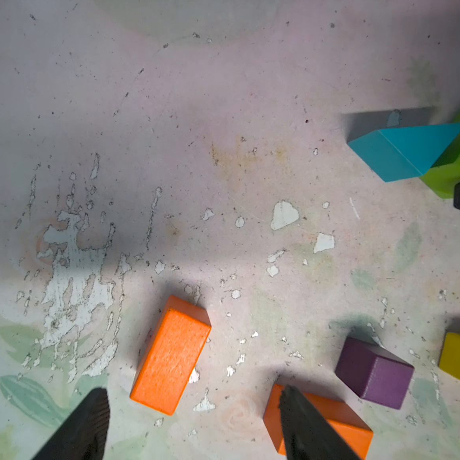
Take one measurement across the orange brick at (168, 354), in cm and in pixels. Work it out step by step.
Actual size ≈ 3.1 cm
Edge pixels: (147, 345), (195, 366)
Size in the image = √((195 − 147)² + (366 − 345)²) = 52 px
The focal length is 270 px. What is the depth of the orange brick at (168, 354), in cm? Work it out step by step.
Distance = focal length × actual size / size in the image = 270 × 3.1 / 52 = 16.1 cm
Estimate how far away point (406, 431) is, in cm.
20.4
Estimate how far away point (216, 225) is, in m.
0.184
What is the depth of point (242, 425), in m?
0.195
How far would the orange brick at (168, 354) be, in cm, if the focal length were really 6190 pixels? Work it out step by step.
Distance = focal length × actual size / size in the image = 6190 × 3.1 / 52 = 369.0 cm
